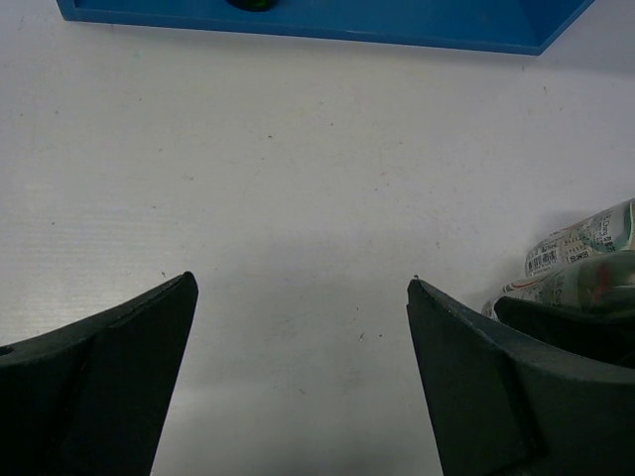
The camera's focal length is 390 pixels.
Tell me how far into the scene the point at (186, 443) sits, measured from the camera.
236 millimetres

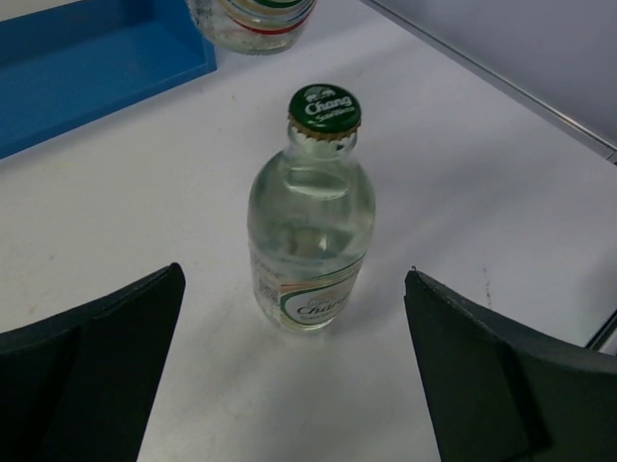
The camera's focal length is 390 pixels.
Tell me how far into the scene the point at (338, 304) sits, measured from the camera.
222 millimetres

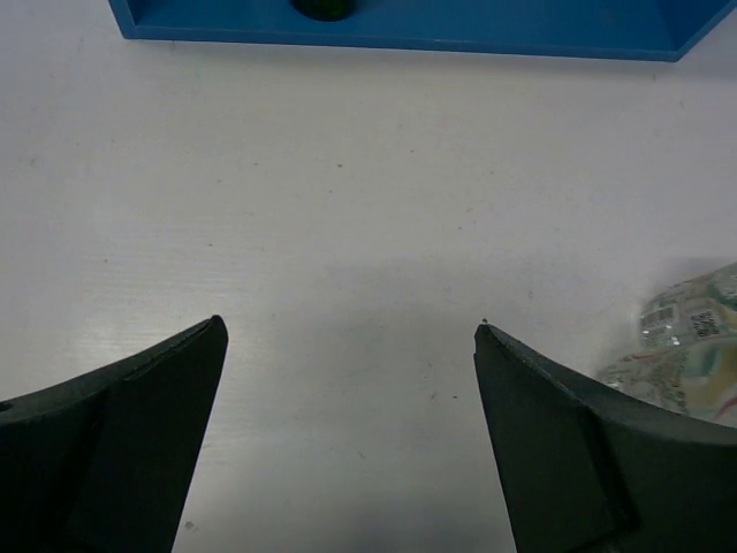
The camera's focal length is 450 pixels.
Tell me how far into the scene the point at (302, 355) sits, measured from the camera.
288 millimetres

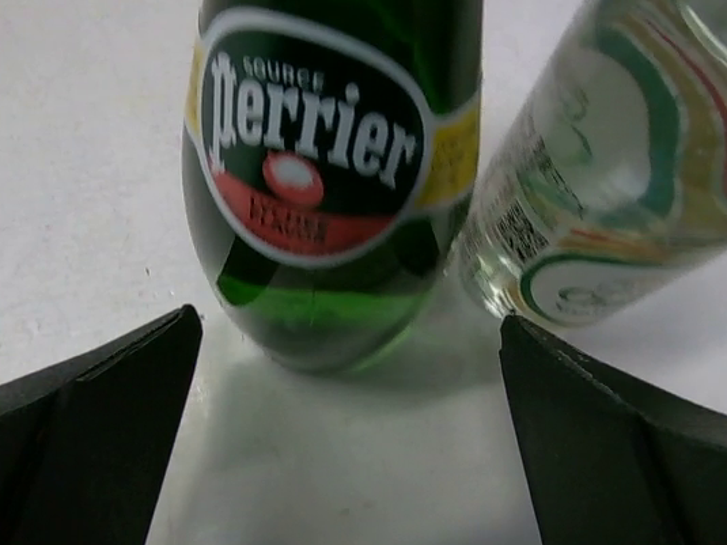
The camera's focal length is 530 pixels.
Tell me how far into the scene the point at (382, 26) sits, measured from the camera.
68 millimetres

